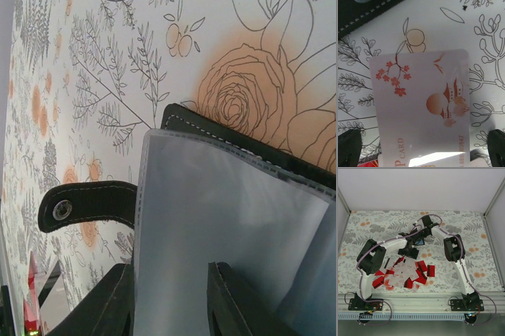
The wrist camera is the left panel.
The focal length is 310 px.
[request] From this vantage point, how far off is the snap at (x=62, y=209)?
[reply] Maybe 13.4 cm.
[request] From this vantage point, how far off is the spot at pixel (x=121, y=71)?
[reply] Maybe 16.1 cm.
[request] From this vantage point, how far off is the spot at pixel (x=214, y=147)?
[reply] Maybe 9.4 cm.
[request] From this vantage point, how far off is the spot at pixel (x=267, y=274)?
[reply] Maybe 8.2 cm.
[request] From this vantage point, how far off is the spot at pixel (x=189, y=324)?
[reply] Maybe 11.3 cm.
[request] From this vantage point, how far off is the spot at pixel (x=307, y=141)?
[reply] Maybe 7.6 cm.
